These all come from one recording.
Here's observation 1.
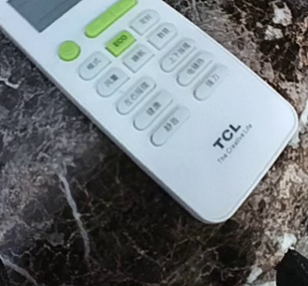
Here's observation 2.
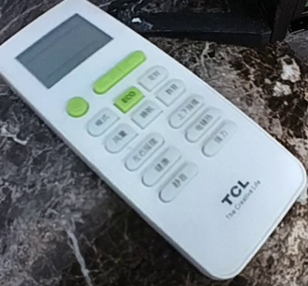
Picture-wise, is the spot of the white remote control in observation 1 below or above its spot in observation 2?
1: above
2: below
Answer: 1: above
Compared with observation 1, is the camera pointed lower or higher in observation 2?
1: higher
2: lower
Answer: 1: higher
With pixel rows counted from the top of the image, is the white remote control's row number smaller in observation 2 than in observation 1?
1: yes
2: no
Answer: 2: no
